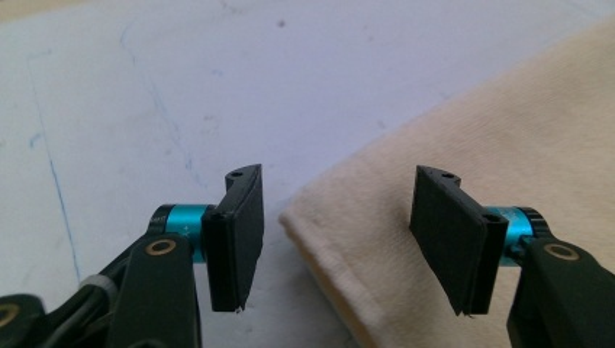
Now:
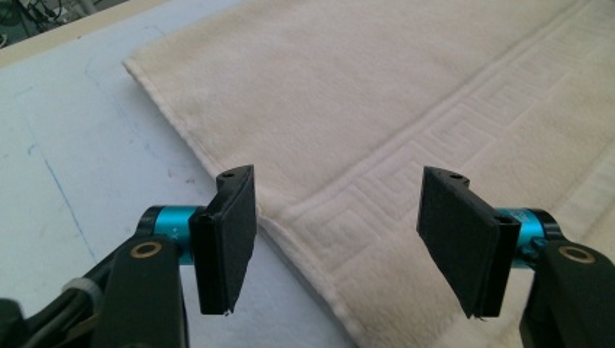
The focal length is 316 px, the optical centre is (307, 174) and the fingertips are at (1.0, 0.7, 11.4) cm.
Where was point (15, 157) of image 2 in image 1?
[13, 148]
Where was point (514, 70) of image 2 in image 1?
out of view
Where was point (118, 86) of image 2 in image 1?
[159, 66]
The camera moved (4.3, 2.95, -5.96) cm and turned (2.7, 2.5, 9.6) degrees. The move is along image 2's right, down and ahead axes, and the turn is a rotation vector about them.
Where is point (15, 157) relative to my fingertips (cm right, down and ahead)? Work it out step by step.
In image 1: (13, 148)
Lens distortion: small
Without the rotation = (13, 148) rotated by (-2.7, -2.5, -9.6) degrees = (-13, 215)
Parallax in y = 215 - 157 = 58 px
Pixels from centre = 215 - 174 = 41 px
Depth = (focal length * move down - pixels from centre * move ahead) / parallax = (316 * 2.95 - 41 * (-5.96)) / 58 = (932.2 - (-244.36)) / 58 = 1176.56 / 58 = 20.3 cm
Right of the camera: about -19.0 cm
Down from the camera: about -1.1 cm
Offset = (right, down, depth) - fingertips = (-19.0, -1.1, 20.3) - (1.0, 0.7, 11.4) = (-20.0, -1.8, 8.9) cm
Between the fingers? no
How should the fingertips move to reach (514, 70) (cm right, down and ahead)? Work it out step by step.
In image 1: out of view, so can't triangulate
Depth by eye: about 22.7 cm
Right of the camera: about 15.0 cm
Down from the camera: about -7.6 cm
Offset = (right, down, depth) - fingertips = (15.0, -7.6, 22.7) - (1.0, 0.7, 11.4) = (14.0, -8.3, 11.3) cm
Between the fingers? no
